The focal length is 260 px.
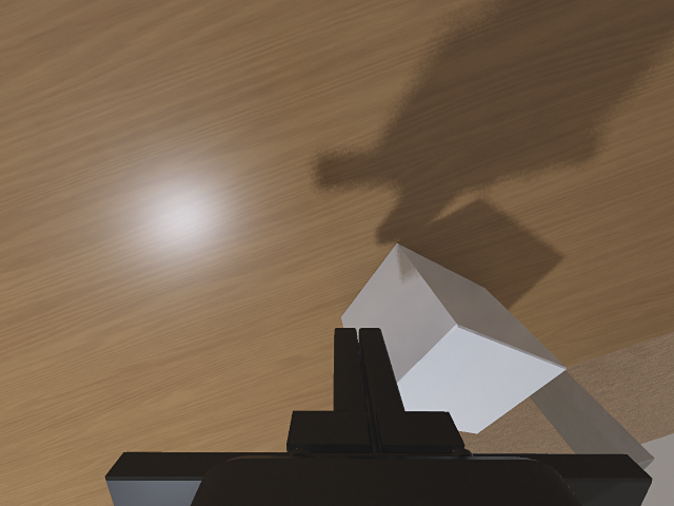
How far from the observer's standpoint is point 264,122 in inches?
4.55

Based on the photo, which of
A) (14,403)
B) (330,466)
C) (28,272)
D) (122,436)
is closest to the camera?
(330,466)

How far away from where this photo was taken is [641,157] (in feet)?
0.514

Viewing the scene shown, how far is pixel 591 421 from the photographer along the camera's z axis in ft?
3.571

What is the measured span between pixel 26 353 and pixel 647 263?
1.471ft

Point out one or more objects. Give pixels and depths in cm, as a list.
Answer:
- box (450, 342): 10.7 cm

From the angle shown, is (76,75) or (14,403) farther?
(14,403)

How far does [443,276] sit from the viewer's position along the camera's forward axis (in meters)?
0.154

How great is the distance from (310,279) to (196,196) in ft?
0.256

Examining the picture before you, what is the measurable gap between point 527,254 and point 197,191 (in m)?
0.213

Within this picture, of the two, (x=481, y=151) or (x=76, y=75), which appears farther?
(x=481, y=151)

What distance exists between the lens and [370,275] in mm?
170

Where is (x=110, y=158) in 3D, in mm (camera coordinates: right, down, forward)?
(-100, -41, 113)

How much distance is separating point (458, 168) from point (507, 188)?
37 millimetres

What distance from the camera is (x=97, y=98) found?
0.335ft

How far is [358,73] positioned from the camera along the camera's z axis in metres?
0.112

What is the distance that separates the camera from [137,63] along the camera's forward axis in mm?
99

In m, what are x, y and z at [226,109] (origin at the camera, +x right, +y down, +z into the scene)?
(-0.047, -0.062, 0.111)
